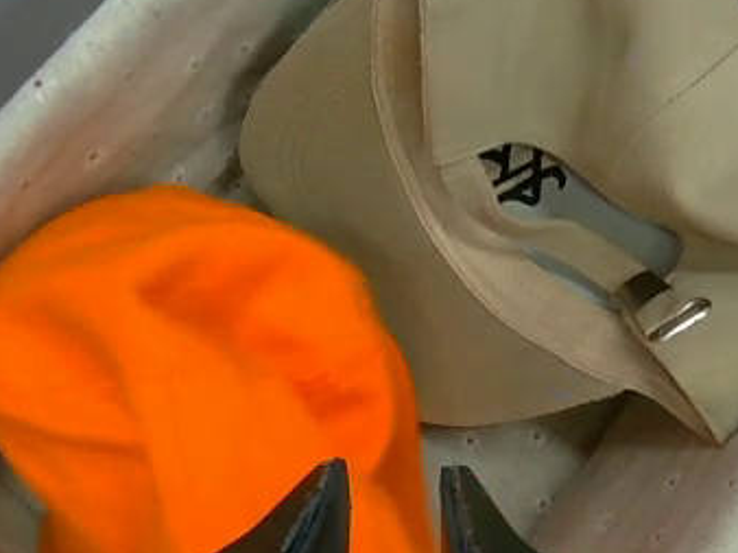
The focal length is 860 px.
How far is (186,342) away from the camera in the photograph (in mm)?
269

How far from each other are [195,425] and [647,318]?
6.24 inches

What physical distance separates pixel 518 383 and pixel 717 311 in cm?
8.6

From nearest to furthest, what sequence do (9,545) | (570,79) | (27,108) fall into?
1. (27,108)
2. (570,79)
3. (9,545)

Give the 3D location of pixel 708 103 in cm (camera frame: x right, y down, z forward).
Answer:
(11.3, -5.7, 28.5)

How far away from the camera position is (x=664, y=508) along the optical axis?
11.58 inches

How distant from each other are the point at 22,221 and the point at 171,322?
5.8cm

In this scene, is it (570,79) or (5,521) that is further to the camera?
(5,521)

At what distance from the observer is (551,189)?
1.187 ft

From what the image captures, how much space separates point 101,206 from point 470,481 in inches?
8.24

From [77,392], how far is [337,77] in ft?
0.49

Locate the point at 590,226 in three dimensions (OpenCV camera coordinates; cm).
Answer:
(9.1, -2.0, 35.3)

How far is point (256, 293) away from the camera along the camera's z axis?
292 mm

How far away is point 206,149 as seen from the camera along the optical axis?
0.38 metres

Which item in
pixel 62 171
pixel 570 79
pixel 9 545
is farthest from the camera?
pixel 9 545

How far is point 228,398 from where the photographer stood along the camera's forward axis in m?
0.27

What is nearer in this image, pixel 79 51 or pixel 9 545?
pixel 79 51

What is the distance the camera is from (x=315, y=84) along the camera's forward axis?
0.34 meters

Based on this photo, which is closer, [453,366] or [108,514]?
[108,514]

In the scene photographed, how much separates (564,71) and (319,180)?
0.11m

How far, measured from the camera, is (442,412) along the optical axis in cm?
36.9

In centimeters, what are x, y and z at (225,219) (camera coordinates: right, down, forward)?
(-4.7, -1.8, 29.6)

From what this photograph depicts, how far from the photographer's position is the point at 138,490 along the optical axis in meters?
0.26
